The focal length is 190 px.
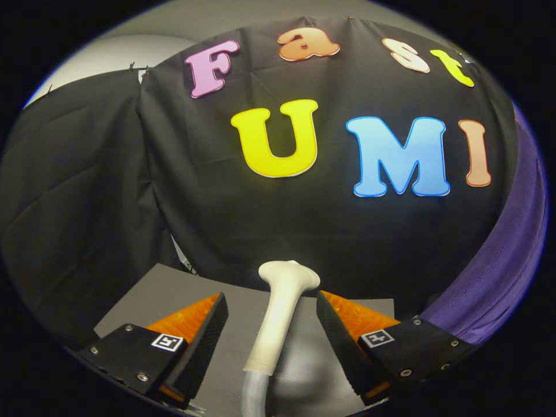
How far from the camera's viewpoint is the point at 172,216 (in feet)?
2.69

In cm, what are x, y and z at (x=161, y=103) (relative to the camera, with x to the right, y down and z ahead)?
(-51.7, -56.0, 61.6)

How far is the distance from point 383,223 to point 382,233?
4.4 cm

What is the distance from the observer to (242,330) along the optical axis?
0.745ft

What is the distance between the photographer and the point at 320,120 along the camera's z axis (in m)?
0.58

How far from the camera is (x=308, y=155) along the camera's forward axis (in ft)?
2.11

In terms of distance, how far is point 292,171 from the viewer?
0.68 metres

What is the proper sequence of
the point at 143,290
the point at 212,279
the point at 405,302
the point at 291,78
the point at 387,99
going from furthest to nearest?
1. the point at 212,279
2. the point at 405,302
3. the point at 291,78
4. the point at 387,99
5. the point at 143,290

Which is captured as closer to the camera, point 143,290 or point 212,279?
point 143,290

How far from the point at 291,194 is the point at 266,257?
0.34m

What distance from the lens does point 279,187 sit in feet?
2.33

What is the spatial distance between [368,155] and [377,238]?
341mm

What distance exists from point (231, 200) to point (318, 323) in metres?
0.64

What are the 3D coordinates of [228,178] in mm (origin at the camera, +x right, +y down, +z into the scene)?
(-197, -141, 734)

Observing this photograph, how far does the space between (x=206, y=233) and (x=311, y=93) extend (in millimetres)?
813

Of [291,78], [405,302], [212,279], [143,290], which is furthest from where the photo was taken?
[212,279]

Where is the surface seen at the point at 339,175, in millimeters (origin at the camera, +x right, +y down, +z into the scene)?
(215, -134, 629)

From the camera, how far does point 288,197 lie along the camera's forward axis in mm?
714

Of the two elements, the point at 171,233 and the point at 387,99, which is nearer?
the point at 387,99

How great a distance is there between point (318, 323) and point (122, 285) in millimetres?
912

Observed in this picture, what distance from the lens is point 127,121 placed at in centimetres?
58.4

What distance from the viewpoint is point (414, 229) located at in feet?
1.85

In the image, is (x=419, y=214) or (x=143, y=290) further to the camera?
(x=419, y=214)
